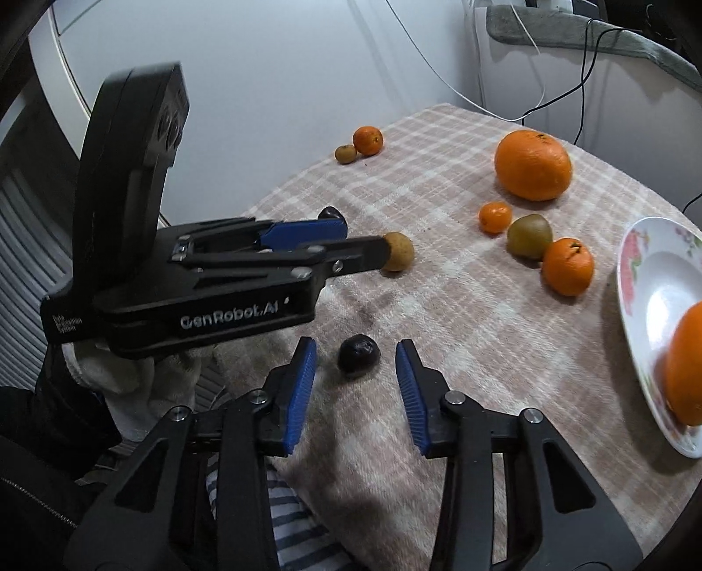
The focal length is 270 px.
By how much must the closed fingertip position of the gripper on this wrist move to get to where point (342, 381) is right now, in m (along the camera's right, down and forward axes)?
(-0.007, 0.025, 0.023)

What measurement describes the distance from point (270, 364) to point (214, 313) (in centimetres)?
10.8

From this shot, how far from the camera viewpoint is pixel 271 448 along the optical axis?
0.205 feet

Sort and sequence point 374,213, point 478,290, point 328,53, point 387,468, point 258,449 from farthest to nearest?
1. point 328,53
2. point 374,213
3. point 478,290
4. point 387,468
5. point 258,449

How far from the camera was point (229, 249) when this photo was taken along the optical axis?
15.5 cm

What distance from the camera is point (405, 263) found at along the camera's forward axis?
18.2 centimetres

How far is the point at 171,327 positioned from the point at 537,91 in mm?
596

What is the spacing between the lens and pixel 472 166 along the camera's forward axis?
250 millimetres

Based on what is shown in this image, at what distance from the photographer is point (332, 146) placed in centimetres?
36.1

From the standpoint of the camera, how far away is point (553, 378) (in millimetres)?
112

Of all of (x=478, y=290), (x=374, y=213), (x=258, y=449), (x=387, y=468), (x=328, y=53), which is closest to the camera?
(x=258, y=449)

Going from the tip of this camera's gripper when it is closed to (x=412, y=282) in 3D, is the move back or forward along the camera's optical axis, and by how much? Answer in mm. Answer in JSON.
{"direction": "forward", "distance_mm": 54}

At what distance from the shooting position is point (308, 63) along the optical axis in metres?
0.269

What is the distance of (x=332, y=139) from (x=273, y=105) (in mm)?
103

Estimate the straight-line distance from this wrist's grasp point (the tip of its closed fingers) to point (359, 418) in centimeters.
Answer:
4.2

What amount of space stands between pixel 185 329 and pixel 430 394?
0.271 feet

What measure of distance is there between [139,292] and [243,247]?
9.4cm

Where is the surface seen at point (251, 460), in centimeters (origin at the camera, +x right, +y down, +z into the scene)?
(-2.4, 4.4, 5.1)

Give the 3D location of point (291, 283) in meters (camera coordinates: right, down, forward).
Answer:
(-0.020, 0.002, 0.087)

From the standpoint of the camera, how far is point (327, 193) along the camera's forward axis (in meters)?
0.288

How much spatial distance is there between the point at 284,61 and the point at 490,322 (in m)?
0.359

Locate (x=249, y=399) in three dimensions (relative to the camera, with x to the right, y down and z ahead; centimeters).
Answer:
(-3.3, 3.9, 7.5)

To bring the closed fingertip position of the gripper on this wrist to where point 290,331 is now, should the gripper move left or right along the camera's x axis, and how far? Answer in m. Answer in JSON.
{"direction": "left", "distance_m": 0.045}

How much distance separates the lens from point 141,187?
2.96 inches

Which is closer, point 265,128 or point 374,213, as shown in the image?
point 374,213

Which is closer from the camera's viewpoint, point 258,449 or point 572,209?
point 258,449

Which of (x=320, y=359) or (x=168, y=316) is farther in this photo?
(x=320, y=359)
